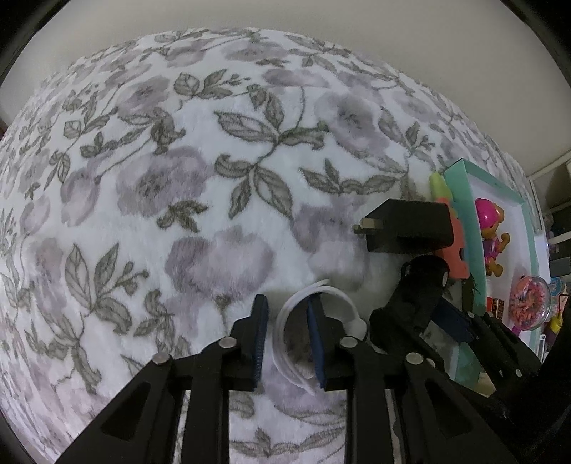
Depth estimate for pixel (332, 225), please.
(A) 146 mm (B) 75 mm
A

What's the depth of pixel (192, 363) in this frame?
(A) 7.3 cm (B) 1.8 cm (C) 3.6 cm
A

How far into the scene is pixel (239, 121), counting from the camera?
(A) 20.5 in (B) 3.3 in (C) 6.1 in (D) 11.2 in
C

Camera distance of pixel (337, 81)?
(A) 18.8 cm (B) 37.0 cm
A

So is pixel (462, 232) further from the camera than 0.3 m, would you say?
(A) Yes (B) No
B

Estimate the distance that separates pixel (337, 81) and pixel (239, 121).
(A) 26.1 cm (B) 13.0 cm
B

